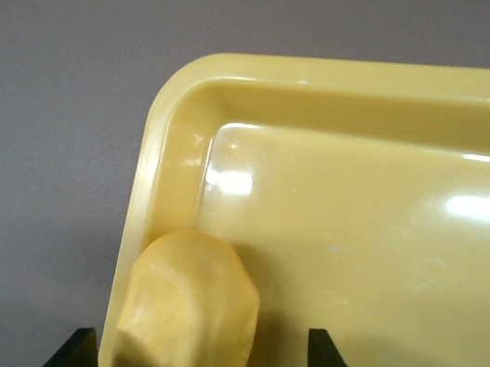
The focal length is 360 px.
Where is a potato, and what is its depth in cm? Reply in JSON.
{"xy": [181, 337], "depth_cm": 14.9}
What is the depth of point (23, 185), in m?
0.249
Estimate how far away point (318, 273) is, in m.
0.183
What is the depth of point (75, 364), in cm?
13.0
